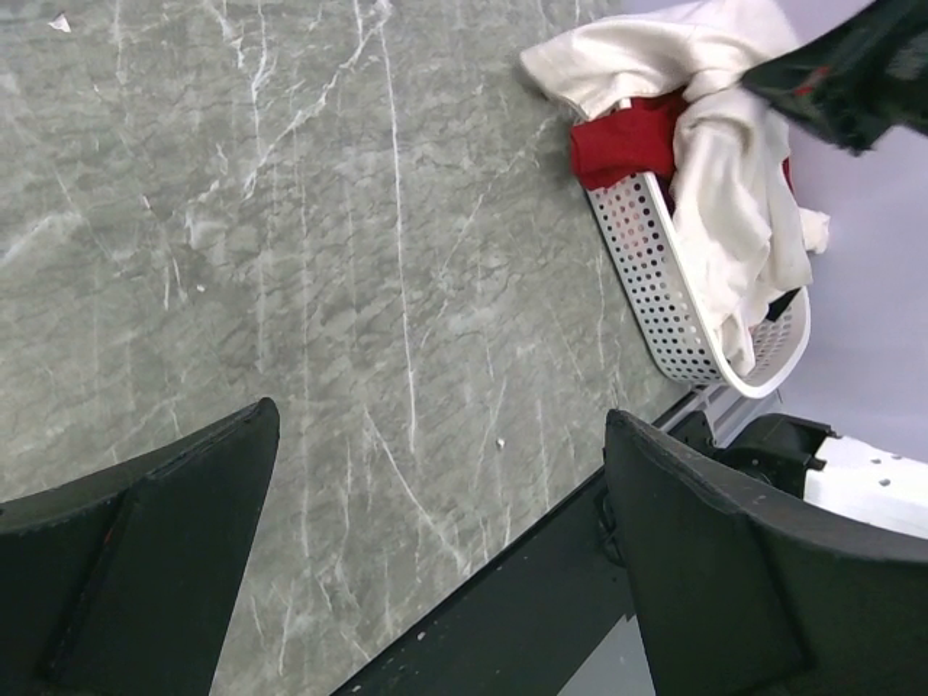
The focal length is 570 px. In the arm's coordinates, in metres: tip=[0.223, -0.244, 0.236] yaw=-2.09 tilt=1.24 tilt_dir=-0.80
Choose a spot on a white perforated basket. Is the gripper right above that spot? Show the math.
White perforated basket: pixel (630, 209)
Going straight down, the gripper lands at: (211, 460)
Error right in the picture ≈ 0.320 m
Error up in the picture ≈ 0.240 m
Picture right, in the arm's axes = (cos(yaw), sin(yaw)) = (cos(-2.09), sin(-2.09)) = (-0.496, -0.868)
Picture up, in the arm's axes = (-sin(yaw), cos(yaw)) = (0.868, -0.496)
Move = error right × picture right + error up × picture up = 0.320 × (-0.496, -0.868) + 0.240 × (0.868, -0.496) = (0.050, -0.397) m
Goal = tip + move = (0.223, -0.244) + (0.050, -0.397) = (0.273, -0.641) m
Length of the move = √(0.050² + (-0.397)²) = 0.400 m
Lined up (within 0.02 m)? 0.400 ≥ 0.02, so no
